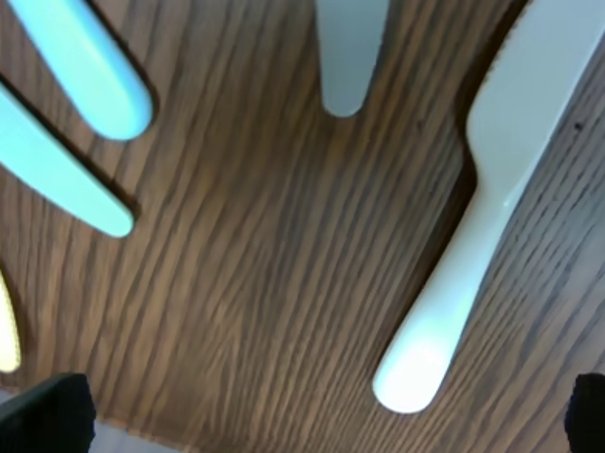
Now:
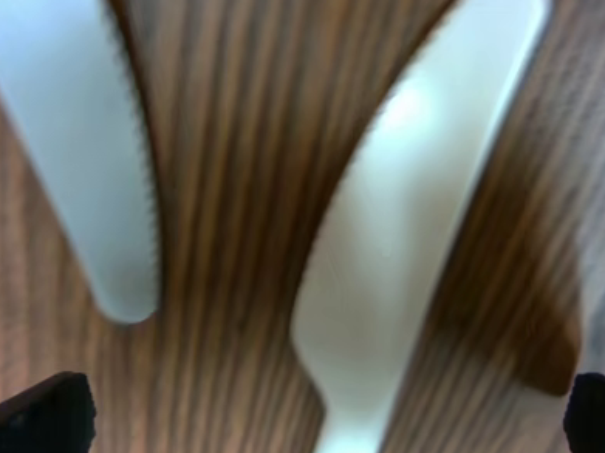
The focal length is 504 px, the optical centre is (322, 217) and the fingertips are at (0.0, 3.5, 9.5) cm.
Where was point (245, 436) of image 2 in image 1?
[399, 221]
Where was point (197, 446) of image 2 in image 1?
[359, 229]
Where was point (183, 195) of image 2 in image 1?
[404, 16]
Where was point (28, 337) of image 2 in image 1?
[251, 132]
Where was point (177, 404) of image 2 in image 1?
[353, 192]
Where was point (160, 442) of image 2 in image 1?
[330, 227]
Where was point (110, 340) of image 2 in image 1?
[316, 135]
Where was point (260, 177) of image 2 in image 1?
[463, 4]
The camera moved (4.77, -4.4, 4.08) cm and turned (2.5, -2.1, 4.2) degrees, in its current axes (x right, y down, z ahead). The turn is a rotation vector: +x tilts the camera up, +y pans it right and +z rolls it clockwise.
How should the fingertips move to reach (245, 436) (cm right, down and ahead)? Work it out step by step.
Same point in image 1: (399, 221)
Lens distortion: small
Corrected for the turn = (399, 221) rotated by (-2.5, 2.1, -4.2) degrees = (419, 237)
Parallax in y = 237 - 436 = -199 px
Pixels from centre = 237 - 217 = 20 px
Depth = (focal length · move down - pixels from centre · move ahead) / parallax = (504 · (-4.4) - 20 · 4.08) / (-199) = (-2217.6 - 81.6) / (-199) = -2299.2 / (-199) = 11.6 cm
Right of the camera = (x - centre x) · depth / focal length = (245 - 322) · 11.6 / 504 = -1.8 cm
Down from the camera = (y - centre y) · depth / focal length = (436 - 217) · 11.6 / 504 = 5.0 cm
From the fingertips = (right, down, depth) - fingertips = (-1.8, 5.0, 11.6) - (0.0, 3.5, 9.5) = (-1.8, 1.5, 2.1) cm
Between the fingers? no
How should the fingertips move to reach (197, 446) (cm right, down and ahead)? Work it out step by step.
Same point in image 1: (359, 229)
Lens distortion: small
Corrected for the turn = (359, 229) rotated by (-2.5, 2.1, -4.2) degrees = (379, 248)
Parallax in y = 248 - 446 = -198 px
Pixels from centre = 248 - 217 = 31 px
Depth = (focal length · move down - pixels from centre · move ahead) / parallax = (504 · (-4.4) - 31 · 4.08) / (-198) = (-2217.6 - 126.48) / (-198) = -2344.08 / (-198) = 11.8 cm
Right of the camera = (x - centre x) · depth / focal length = (197 - 322) · 11.8 / 504 = -2.9 cm
Down from the camera = (y - centre y) · depth / focal length = (446 - 217) · 11.8 / 504 = 5.4 cm
From the fingertips = (right, down, depth) - fingertips = (-2.9, 5.4, 11.8) - (0.0, 3.5, 9.5) = (-2.9, 1.9, 2.3) cm
Between the fingers? no
